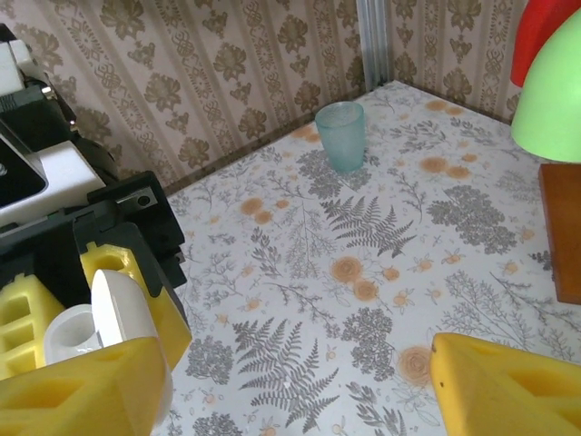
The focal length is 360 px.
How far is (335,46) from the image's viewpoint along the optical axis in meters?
0.77

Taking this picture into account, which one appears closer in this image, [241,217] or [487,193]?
[487,193]

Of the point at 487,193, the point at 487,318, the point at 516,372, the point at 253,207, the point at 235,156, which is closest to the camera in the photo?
the point at 516,372

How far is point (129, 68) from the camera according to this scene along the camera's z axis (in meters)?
0.61

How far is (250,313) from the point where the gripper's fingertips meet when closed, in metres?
0.38

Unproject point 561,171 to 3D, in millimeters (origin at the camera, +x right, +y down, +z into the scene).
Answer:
(360, -62, 470)

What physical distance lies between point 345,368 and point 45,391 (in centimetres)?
35.1

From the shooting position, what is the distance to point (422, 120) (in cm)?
66.2

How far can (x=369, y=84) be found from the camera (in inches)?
33.88

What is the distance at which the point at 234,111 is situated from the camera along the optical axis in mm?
744

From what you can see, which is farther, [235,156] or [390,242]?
[235,156]

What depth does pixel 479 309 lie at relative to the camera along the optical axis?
387 mm

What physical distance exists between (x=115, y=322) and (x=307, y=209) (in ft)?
1.53

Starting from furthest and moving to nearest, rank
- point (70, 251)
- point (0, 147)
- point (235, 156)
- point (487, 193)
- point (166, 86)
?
point (235, 156) → point (166, 86) → point (487, 193) → point (70, 251) → point (0, 147)

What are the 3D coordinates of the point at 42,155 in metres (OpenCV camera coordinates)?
(-0.111, -0.027, 0.156)

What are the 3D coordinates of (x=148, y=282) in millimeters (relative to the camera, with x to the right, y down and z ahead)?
(-58, 26, 142)

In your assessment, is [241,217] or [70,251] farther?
[241,217]

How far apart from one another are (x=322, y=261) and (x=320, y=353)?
0.13 meters

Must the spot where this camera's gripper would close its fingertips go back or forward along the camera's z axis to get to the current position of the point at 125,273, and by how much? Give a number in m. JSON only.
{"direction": "forward", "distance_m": 0.036}

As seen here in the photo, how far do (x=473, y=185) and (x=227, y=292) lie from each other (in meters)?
0.39

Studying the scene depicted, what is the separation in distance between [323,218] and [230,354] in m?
0.24

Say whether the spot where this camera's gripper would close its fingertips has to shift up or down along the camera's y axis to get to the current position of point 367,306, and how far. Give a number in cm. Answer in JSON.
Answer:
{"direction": "down", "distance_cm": 7.1}

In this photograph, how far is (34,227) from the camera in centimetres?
15.7

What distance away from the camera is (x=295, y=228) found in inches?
21.42

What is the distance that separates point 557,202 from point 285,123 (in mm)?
551

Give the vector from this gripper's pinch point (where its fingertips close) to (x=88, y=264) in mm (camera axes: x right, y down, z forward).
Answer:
(-84, -17, 49)

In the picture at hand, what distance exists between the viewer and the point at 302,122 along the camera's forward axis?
2.749 ft
